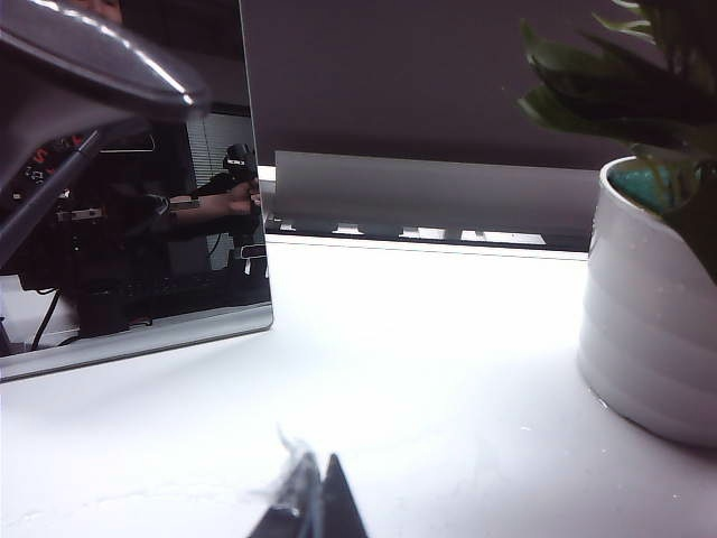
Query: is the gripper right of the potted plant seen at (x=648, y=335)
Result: No
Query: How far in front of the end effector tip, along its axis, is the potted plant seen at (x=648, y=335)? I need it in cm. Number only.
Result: 16.1
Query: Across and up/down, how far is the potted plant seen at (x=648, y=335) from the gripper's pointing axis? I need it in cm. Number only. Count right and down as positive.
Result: (15.9, 8.5)
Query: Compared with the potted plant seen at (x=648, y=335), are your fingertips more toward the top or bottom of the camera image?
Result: Bottom
